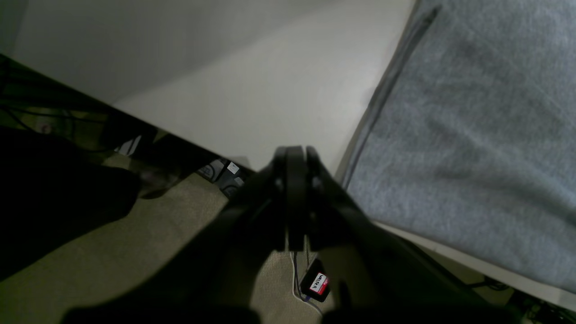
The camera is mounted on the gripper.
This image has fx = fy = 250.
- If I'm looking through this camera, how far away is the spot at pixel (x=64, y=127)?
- 71.8 centimetres
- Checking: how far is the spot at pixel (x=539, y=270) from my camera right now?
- 21.0 centimetres
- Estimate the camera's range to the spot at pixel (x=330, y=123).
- 18.2 centimetres
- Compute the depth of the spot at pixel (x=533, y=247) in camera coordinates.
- 20.5 centimetres
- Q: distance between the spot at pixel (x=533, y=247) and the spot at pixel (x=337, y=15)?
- 24.9 centimetres
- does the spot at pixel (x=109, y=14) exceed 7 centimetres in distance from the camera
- Yes
